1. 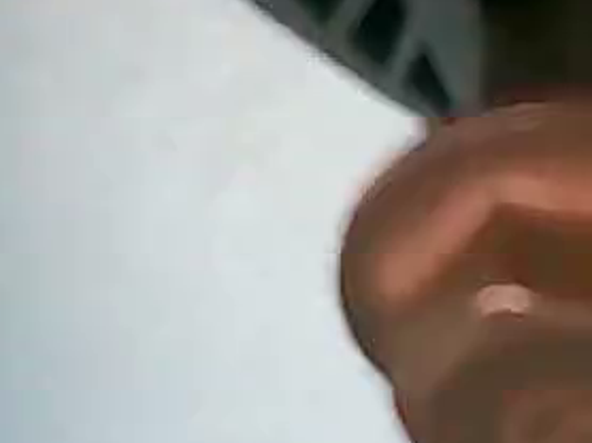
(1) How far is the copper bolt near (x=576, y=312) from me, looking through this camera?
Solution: 5.7 centimetres.
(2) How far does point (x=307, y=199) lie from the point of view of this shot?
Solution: 28.4 centimetres.
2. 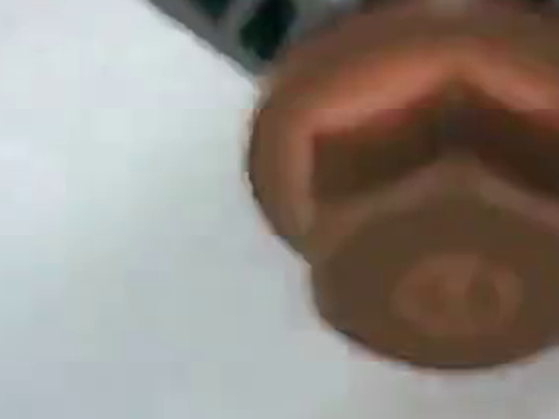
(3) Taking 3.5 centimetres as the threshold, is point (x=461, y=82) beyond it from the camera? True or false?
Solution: True.
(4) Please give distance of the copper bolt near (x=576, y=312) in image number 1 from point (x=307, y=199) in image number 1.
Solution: 22.7 centimetres.
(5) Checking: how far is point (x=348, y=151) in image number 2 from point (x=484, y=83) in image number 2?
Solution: 1.0 centimetres.
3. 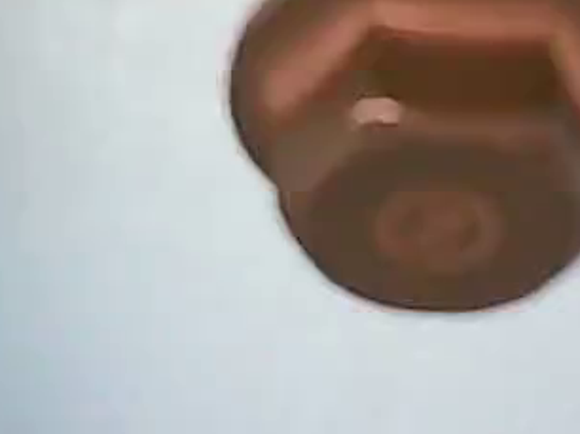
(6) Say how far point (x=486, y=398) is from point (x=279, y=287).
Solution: 8.1 centimetres.
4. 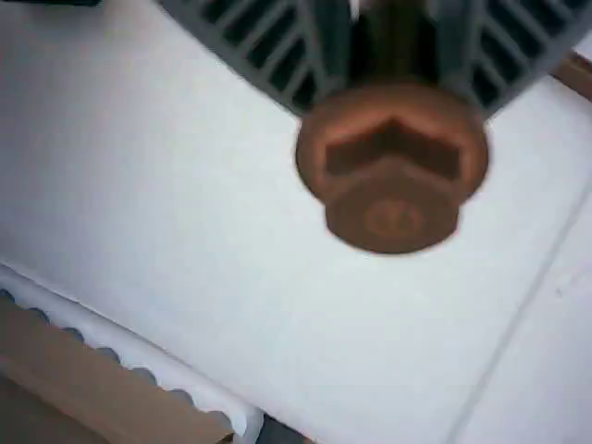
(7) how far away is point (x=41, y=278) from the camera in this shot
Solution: 24.6 centimetres.
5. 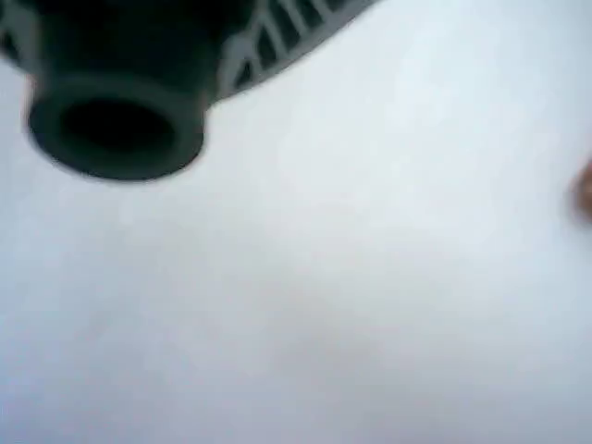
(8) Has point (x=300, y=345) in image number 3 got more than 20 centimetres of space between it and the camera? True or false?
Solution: True.
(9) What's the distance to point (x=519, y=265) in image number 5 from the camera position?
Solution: 19.2 centimetres.
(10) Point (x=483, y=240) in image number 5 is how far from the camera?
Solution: 18.9 centimetres.
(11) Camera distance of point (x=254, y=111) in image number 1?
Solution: 28.4 centimetres.
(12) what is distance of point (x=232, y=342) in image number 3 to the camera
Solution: 29.3 centimetres.
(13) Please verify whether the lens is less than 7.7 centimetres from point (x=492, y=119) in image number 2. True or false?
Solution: True.
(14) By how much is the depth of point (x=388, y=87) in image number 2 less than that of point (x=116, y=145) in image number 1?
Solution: 22.2 centimetres.
